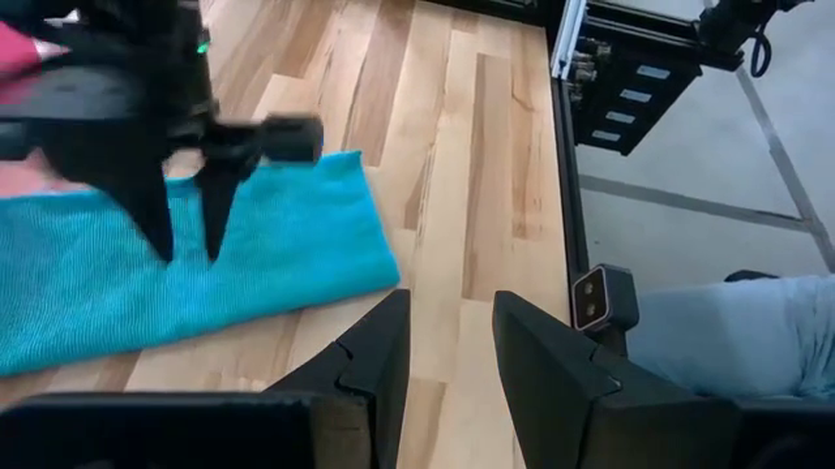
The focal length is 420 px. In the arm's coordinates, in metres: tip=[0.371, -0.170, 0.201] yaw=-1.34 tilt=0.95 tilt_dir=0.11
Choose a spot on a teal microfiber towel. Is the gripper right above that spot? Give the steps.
Teal microfiber towel: pixel (97, 301)
Spot straight below the gripper: (386, 436)
Gap right in the picture ≈ -0.205 m
Gap up in the picture ≈ 0.079 m
Picture right, in the arm's axes = (cos(yaw), sin(yaw)) = (cos(-1.34), sin(-1.34)) = (0.229, -0.973)
Picture up, in the arm's axes = (-sin(yaw), cos(yaw)) = (0.973, 0.229)
Move = gap right × picture right + gap up × picture up = -0.205 × (0.229, -0.973) + 0.079 × (0.973, 0.229) = (0.030, 0.218) m
New position = tip + move = (0.371, -0.170) + (0.030, 0.218) = (0.401, 0.048) m
Length of the move = √(0.030² + 0.218²) = 0.220 m
Lined up (within 0.02 m)? 0.220 ≥ 0.02, so no
